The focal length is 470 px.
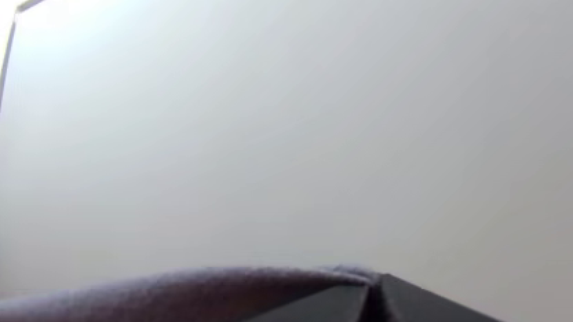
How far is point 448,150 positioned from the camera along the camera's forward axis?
2.225ft

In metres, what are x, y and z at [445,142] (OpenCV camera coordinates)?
(0.237, -0.028, 0.681)

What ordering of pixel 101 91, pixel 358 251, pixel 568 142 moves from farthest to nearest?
pixel 101 91
pixel 358 251
pixel 568 142

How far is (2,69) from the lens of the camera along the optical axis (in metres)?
1.26

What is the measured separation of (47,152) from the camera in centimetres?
109.7

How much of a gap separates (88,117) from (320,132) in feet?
1.92

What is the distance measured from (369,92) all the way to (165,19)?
497 millimetres

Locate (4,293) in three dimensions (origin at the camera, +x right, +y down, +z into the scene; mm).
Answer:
(-816, 361, 1130)

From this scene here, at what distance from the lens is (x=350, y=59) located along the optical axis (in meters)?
0.77

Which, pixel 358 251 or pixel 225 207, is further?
pixel 225 207

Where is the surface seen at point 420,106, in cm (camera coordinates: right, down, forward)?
(20.5, -8.5, 70.4)

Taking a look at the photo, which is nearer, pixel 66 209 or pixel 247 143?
pixel 247 143

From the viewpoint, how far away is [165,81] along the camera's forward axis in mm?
940

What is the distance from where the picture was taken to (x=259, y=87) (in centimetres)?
83.7

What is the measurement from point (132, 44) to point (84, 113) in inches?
7.88

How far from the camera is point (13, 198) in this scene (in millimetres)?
1149

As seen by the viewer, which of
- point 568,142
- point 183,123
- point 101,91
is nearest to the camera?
point 568,142

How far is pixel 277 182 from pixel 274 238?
3.71 inches

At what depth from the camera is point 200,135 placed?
2.891ft

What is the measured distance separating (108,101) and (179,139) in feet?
0.81

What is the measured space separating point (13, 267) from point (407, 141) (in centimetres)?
108.0

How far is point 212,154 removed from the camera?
0.86 m

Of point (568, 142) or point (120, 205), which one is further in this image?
point (120, 205)
